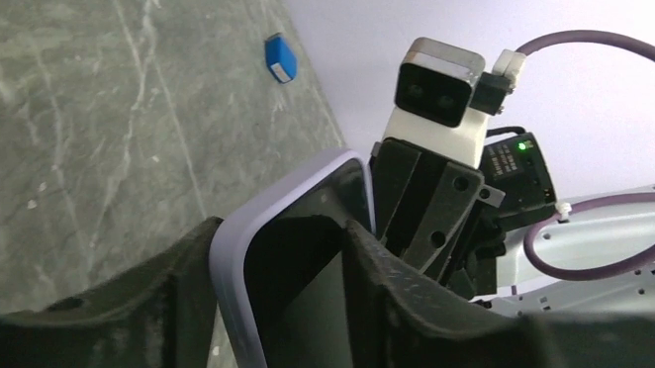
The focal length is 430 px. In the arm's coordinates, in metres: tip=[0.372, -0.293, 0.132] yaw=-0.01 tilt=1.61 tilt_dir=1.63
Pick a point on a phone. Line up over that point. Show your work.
Phone: at (276, 243)
Spot straight below the gripper: (283, 224)
Gap right in the image: about -0.011 m
Gap up in the image: about -0.016 m
Image right, in the arm's axes = (cos(yaw), sin(yaw)) = (cos(-0.01), sin(-0.01)) = (1.000, -0.010)
Image up, in the arm's axes = (-sin(yaw), cos(yaw)) = (0.010, 1.000)
Move = gap right * image right + gap up * image up = -0.011 * (1.000, -0.010) + (-0.016) * (0.010, 1.000) = (-0.011, -0.016) m
Target = tip + move = (0.372, -0.293) + (-0.011, -0.016) = (0.361, -0.309) m
Distance to move = sqrt((-0.011)^2 + (-0.016)^2) = 0.019 m
Lined up before moving (within 0.02 m)? 0.019 < 0.02, so yes
